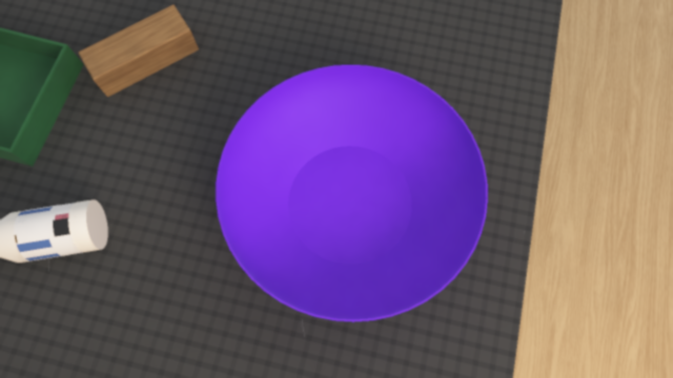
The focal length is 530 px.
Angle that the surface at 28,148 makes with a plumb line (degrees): 0
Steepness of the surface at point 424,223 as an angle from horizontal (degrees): 29
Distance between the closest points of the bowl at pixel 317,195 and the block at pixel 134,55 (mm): 123
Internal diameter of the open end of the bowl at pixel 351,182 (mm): 228
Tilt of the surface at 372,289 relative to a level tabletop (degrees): 36
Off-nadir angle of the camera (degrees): 19
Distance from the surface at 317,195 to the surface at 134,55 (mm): 229
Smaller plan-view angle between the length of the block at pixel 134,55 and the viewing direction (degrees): 58
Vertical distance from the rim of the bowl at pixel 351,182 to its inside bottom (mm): 58
